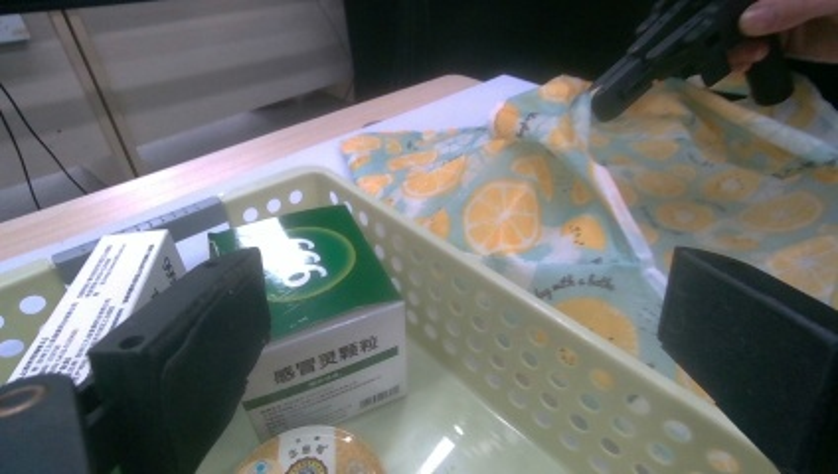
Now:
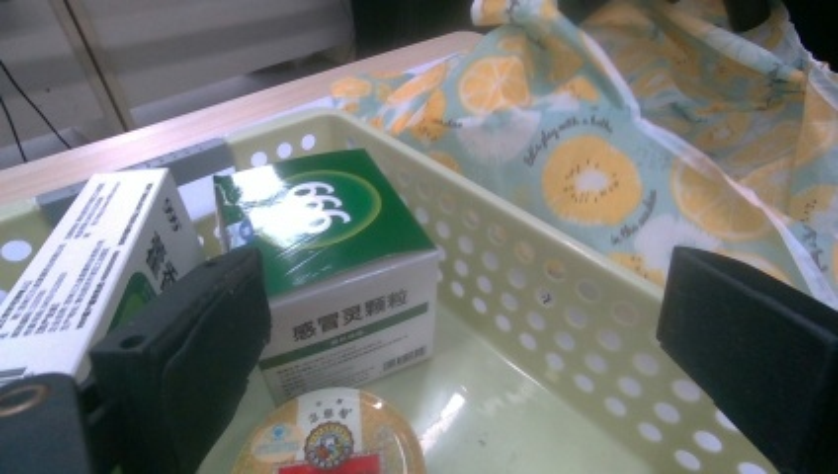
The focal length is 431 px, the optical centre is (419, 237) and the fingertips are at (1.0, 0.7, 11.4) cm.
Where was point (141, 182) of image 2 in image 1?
[144, 244]
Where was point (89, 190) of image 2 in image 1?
[99, 252]
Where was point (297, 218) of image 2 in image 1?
[280, 273]
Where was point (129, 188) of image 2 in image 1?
[133, 250]
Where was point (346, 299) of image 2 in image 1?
[322, 345]
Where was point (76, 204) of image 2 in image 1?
[87, 265]
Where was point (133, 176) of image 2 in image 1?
[137, 238]
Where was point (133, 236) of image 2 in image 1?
[135, 294]
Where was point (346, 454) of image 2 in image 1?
out of view
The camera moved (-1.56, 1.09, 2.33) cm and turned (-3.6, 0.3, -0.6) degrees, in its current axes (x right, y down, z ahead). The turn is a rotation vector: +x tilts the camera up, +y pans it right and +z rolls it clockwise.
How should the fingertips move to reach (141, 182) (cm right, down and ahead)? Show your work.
Same point in image 1: (144, 244)
Lens distortion: small
Corrected for the turn = (144, 244) rotated by (3.6, -0.3, 0.6) degrees = (141, 214)
Parallax in y = 214 − 182 = 32 px
Pixels from centre = 214 − 237 = -23 px
Depth = (focal length × move down − pixels from centre × move ahead) ÷ parallax = (431 × 1.09 − (-23) × 2.33) ÷ 32 = (469.79 − (-53.59)) ÷ 32 = 523.38 ÷ 32 = 16.4 cm
Right of the camera = (x − centre x) × depth ÷ focal length = (141 − 419) × 16.4 ÷ 431 = -10.6 cm
Down from the camera = (y − centre y) × depth ÷ focal length = (182 − 237) × 16.4 ÷ 431 = -2.1 cm
Offset = (right, down, depth) − fingertips = (-10.6, -2.1, 16.4) − (1.0, 0.7, 11.4) = (-11.6, -2.8, 5.0) cm
Between the fingers? no
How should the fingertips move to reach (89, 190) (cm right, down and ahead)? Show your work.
Same point in image 1: (99, 252)
Lens distortion: small
Corrected for the turn = (99, 252) rotated by (3.6, -0.3, 0.6) degrees = (95, 222)
Parallax in y = 222 − 190 = 32 px
Pixels from centre = 222 − 237 = -15 px
Depth = (focal length × move down − pixels from centre × move ahead) ÷ parallax = (431 × 1.09 − (-15) × 2.33) ÷ 32 = (469.79 − (-34.95)) ÷ 32 = 504.74 ÷ 32 = 15.8 cm
Right of the camera = (x − centre x) × depth ÷ focal length = (89 − 419) × 15.8 ÷ 431 = -12.1 cm
Down from the camera = (y − centre y) × depth ÷ focal length = (190 − 237) × 15.8 ÷ 431 = -1.7 cm
Offset = (right, down, depth) − fingertips = (-12.1, -1.7, 15.8) − (1.0, 0.7, 11.4) = (-13.1, -2.4, 4.4) cm
Between the fingers? no
